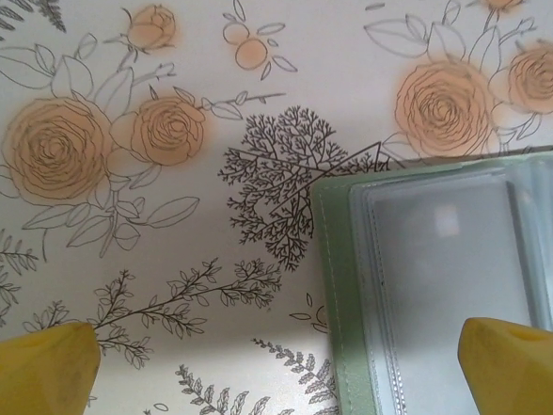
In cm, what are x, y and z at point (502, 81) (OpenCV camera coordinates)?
(8.9, -5.0, 14.4)

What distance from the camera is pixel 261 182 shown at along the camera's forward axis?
13.7 cm

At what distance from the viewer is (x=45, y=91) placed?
0.134 meters

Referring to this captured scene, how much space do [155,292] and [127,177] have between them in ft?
0.142

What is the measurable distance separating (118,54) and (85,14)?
20 millimetres

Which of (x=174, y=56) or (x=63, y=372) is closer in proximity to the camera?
(x=63, y=372)

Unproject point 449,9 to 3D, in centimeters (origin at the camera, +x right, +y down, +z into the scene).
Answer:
(6.8, -7.8, 14.4)

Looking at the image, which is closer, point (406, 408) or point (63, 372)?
point (63, 372)

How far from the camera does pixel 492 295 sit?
0.138 meters

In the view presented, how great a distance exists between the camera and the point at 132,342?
0.132 m

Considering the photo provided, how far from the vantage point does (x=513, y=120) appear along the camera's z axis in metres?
0.143

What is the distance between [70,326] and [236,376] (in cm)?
6.7

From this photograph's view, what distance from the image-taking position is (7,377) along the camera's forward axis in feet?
0.213

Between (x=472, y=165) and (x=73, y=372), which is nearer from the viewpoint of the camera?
(x=73, y=372)

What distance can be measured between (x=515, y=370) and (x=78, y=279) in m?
0.134

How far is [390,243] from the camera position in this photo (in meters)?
0.138

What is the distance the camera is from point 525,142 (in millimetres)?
143

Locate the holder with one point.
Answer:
[339, 288]
